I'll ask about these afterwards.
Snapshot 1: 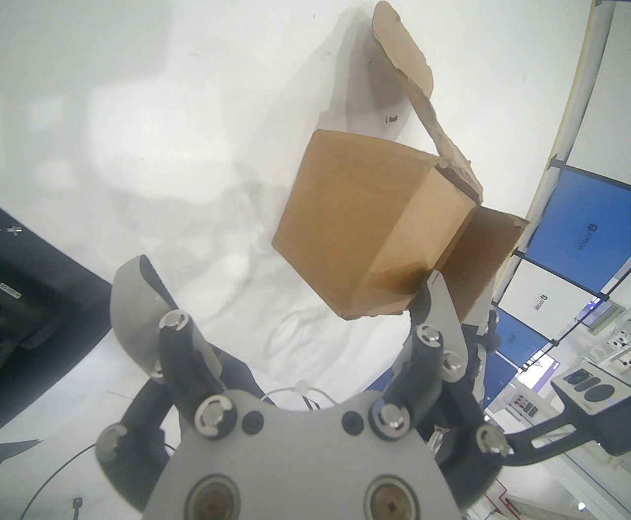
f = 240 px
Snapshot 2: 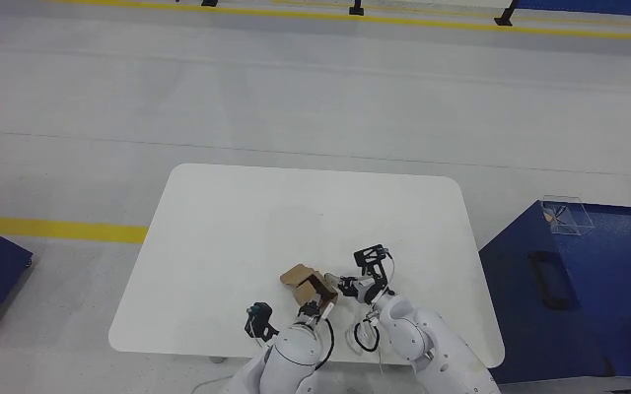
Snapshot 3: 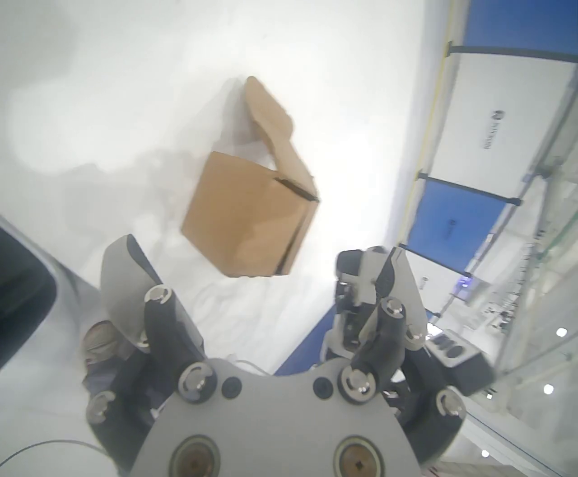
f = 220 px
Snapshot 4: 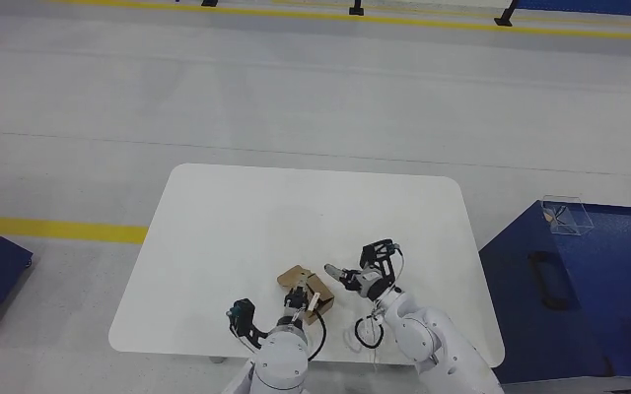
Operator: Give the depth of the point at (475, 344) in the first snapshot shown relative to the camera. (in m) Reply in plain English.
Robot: The camera is 0.153 m from the point at (475, 344) in the first snapshot shown.
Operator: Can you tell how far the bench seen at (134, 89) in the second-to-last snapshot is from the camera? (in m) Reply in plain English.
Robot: 0.137 m.
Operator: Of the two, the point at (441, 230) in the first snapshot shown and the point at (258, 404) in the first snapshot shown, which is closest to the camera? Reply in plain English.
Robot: The point at (258, 404) in the first snapshot shown, by the look of it.
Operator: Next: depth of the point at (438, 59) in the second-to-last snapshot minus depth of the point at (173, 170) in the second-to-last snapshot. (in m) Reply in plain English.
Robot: 1.757 m farther.
